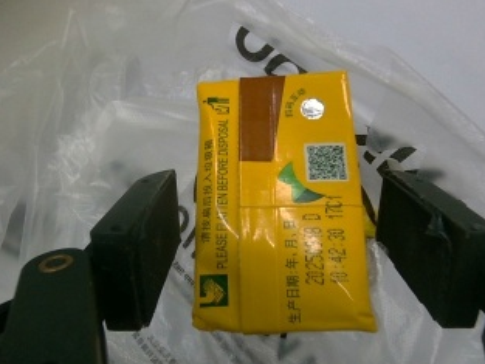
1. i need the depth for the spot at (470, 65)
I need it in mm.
Looks like 195mm.
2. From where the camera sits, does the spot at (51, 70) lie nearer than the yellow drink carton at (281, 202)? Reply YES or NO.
NO
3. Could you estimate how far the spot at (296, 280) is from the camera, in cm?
Estimated at 7.2cm.
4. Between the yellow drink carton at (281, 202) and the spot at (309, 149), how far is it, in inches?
0.6in
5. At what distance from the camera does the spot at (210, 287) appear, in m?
Somewhere near 0.074m.
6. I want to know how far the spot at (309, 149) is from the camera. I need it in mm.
Maybe 80mm.
